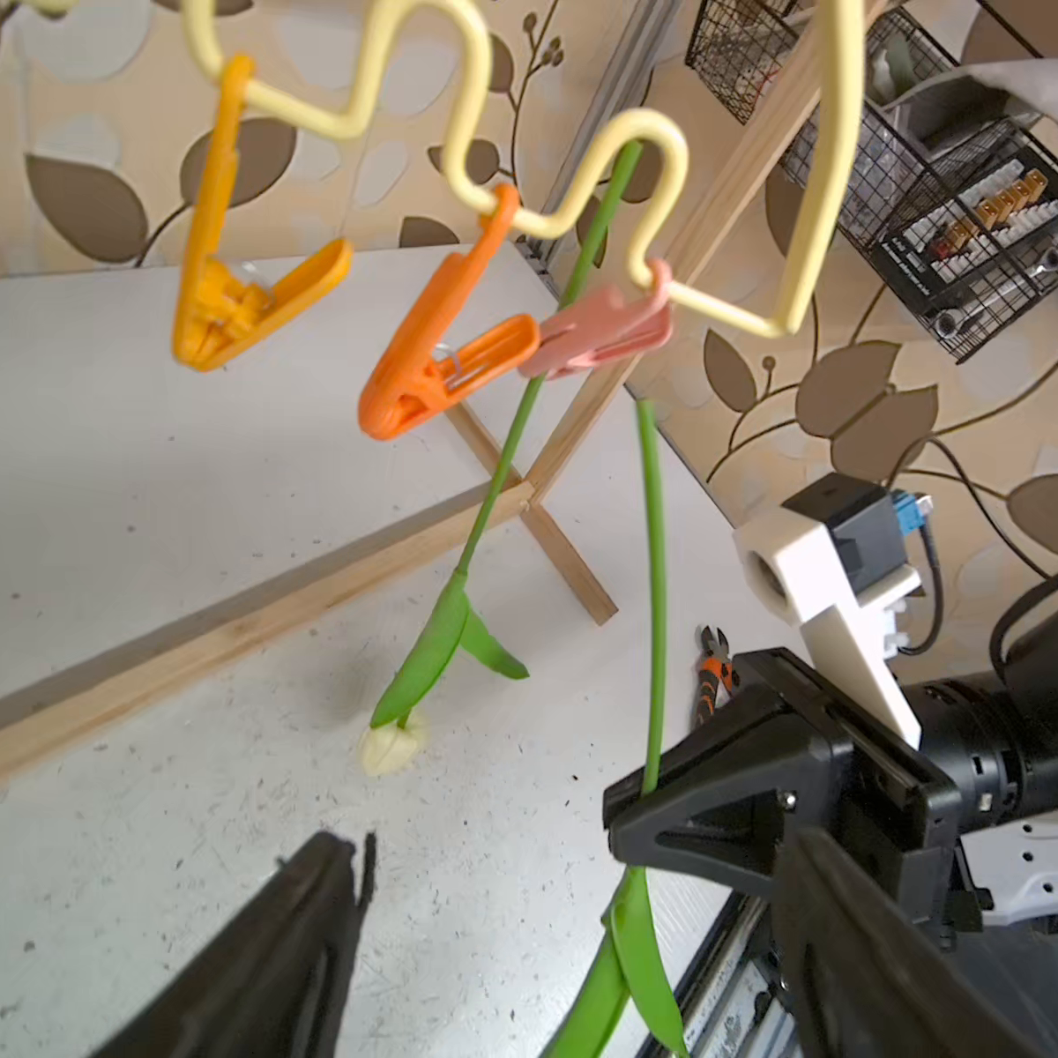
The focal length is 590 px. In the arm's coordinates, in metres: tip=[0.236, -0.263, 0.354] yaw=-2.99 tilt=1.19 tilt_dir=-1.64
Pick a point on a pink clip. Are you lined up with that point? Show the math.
Pink clip: at (607, 334)
Where the gripper would land if lowered straight down: (280, 977)
Gap right in the picture ≈ 0.007 m
Gap up in the picture ≈ 0.128 m
Picture right, in the arm's axes = (cos(yaw), sin(yaw)) = (cos(-2.99), sin(-2.99)) = (-0.989, -0.151)
Picture up, in the arm's axes = (-sin(yaw), cos(yaw)) = (0.151, -0.989)
Move = gap right × picture right + gap up × picture up = 0.007 × (-0.989, -0.151) + 0.128 × (0.151, -0.989) = (0.012, -0.128) m
New position = tip + move = (0.236, -0.263) + (0.012, -0.128) = (0.248, -0.391) m
Length of the move = √(0.012² + (-0.128)²) = 0.129 m
Lined up (within 0.02 m)? 0.129 ≥ 0.02, so no
